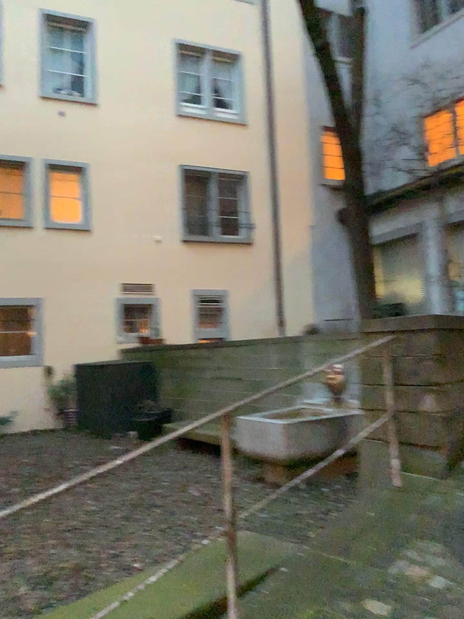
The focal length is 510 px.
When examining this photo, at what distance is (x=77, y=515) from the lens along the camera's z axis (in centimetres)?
423

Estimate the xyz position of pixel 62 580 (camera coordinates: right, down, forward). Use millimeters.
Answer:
(-1032, 1703, 3148)

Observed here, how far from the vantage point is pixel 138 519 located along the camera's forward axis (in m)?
4.04

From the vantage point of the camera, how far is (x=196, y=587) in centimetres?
235

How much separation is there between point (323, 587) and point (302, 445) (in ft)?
8.50

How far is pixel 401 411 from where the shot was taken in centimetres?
297

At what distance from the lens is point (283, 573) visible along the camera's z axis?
2.19 m

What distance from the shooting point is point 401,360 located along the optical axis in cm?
301

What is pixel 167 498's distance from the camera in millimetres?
4527

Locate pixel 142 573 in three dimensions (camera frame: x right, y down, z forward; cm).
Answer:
(-46, 142, 269)

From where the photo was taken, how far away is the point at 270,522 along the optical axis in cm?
352

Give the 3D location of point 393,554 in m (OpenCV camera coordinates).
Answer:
(0.67, 1.03, 2.12)

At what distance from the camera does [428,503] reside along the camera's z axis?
2.49 m

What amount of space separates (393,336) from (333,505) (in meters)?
1.55
